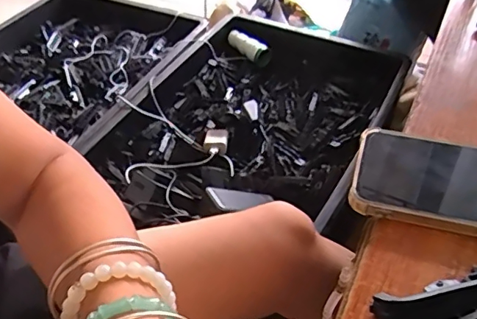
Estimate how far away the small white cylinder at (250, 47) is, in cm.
107.6
